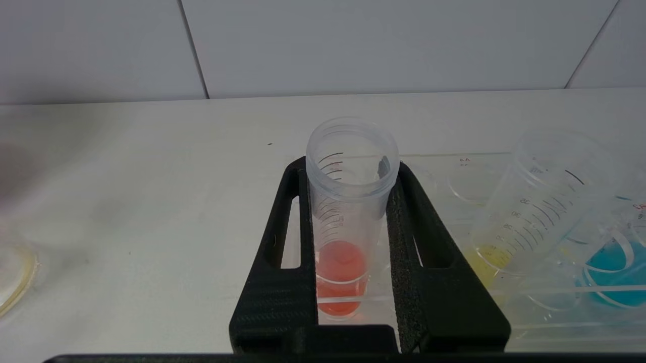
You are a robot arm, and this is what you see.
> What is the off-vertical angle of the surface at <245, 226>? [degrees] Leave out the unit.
90
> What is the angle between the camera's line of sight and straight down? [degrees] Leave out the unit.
42
